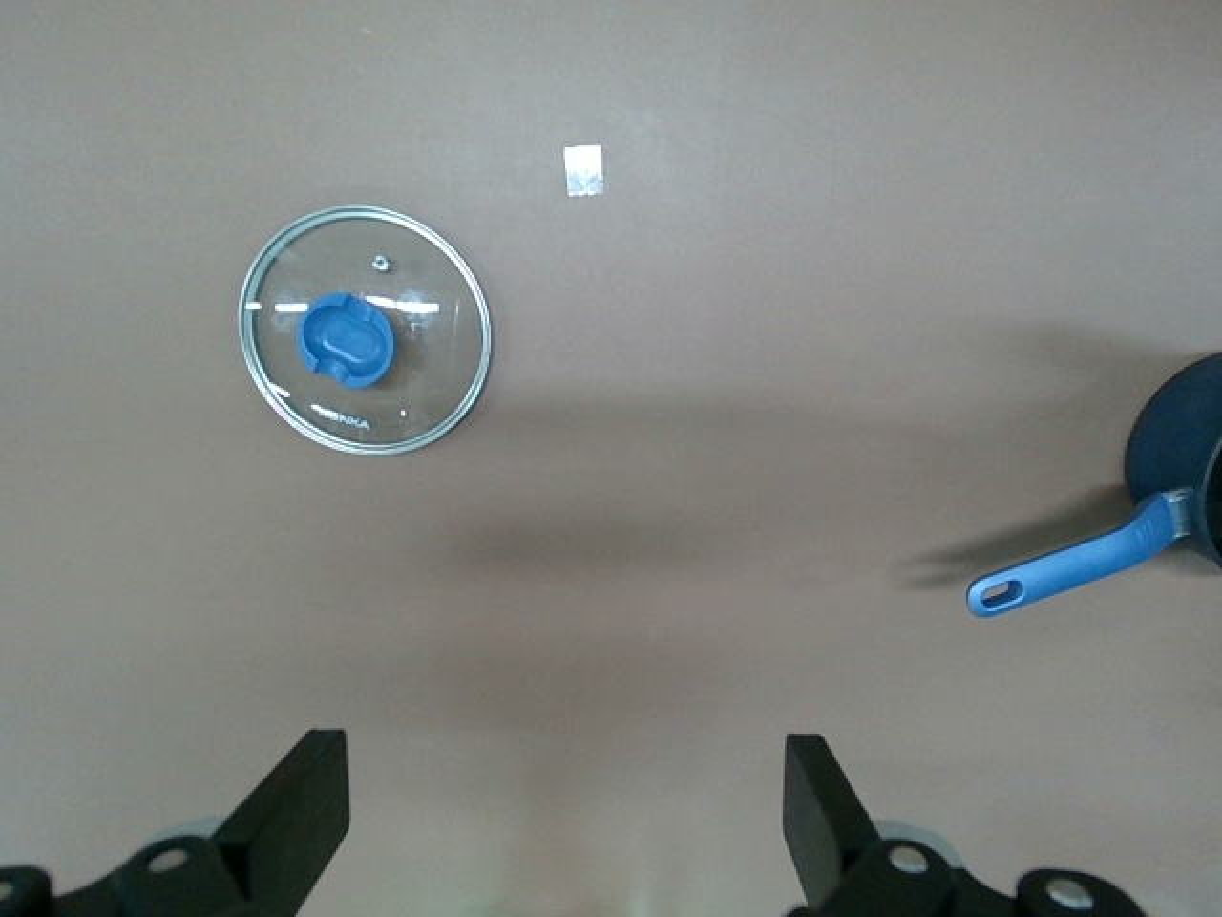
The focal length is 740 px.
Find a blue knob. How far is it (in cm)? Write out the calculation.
Pixel: (346, 339)
Edges: (302, 318), (390, 360)
Apparent size = sqrt((390 - 302)**2 + (360 - 318)**2) = 98 px
Actual size ~ 5.9 cm
Depth = focal length * actual size / apparent size = 740 * 5.9 / 98 = 44.6 cm
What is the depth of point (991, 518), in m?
0.577
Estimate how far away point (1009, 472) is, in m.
0.568
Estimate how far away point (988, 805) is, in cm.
64.8
